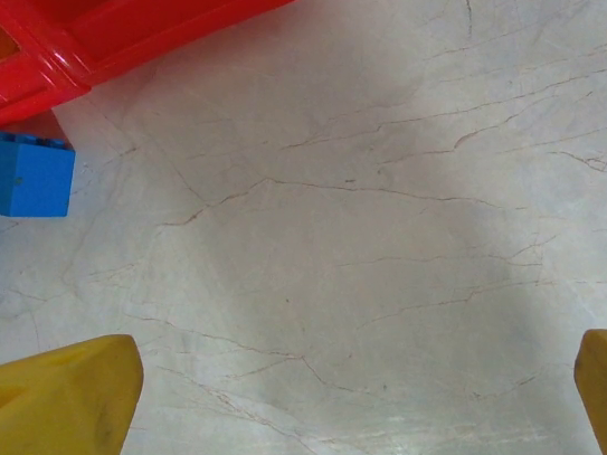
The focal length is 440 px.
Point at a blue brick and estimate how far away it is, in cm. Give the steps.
Location: (31, 177)
Endpoints: (36, 136), (36, 217)
Size in the image = 217 - 136 = 81 px
Actual size ≈ 4.4 cm
Distance from the camera = focal length × actual size / size in the image = 440 × 4.4 / 81 = 23.9 cm
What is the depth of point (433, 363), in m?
0.187
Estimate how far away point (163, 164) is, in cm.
23.4
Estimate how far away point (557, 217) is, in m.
0.175
